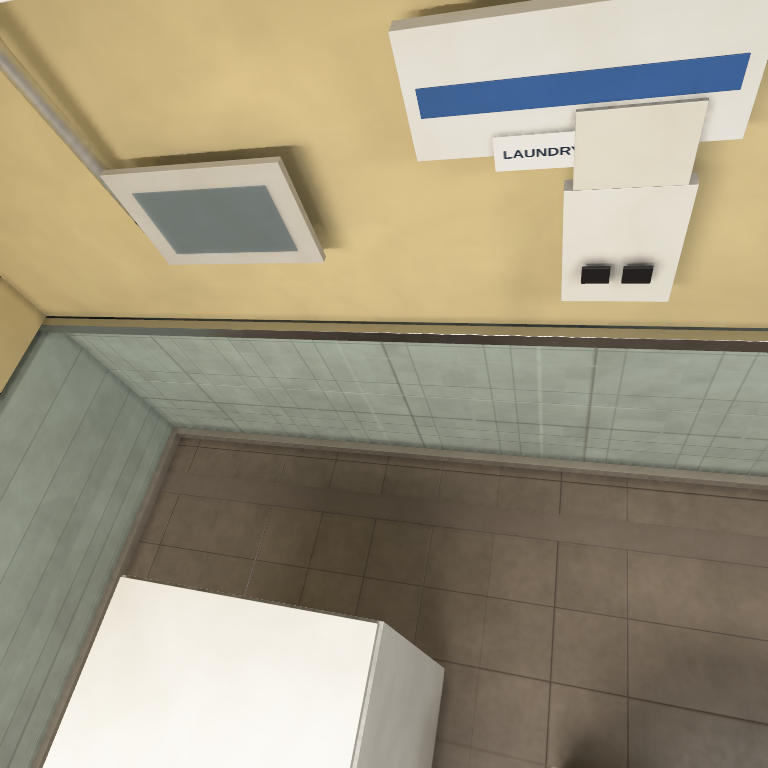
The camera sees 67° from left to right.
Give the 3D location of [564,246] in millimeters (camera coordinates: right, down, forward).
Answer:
(461, -351, 1488)

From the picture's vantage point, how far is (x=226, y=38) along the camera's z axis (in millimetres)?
1334

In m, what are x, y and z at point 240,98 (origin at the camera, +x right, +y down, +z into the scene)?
(-0.361, -0.717, 1.464)

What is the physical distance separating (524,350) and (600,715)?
1.510 meters

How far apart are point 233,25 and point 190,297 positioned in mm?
1175

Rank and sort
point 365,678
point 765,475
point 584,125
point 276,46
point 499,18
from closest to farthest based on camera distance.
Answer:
point 499,18 < point 584,125 < point 276,46 < point 365,678 < point 765,475

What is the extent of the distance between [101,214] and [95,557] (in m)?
1.890

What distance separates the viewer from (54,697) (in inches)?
110.84

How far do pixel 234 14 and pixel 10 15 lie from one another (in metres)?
0.578

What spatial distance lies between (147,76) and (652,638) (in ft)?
8.850

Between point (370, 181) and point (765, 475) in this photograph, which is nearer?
point (370, 181)

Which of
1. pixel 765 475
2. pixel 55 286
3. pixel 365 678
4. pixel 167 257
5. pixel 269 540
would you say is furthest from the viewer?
pixel 269 540

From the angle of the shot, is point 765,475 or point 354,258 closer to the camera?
point 354,258

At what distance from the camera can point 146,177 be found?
62.17 inches

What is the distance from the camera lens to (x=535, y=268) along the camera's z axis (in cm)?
177.6

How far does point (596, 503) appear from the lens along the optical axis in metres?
2.781

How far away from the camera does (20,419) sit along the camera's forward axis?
256.7 cm

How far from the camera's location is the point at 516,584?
2677mm

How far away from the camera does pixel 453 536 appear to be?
286.2 centimetres

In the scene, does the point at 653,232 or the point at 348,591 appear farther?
the point at 348,591

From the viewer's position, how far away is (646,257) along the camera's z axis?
1.465 meters

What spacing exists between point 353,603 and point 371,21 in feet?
7.914

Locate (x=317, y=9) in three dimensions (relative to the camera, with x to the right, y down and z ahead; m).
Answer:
(-0.141, -0.795, 1.237)
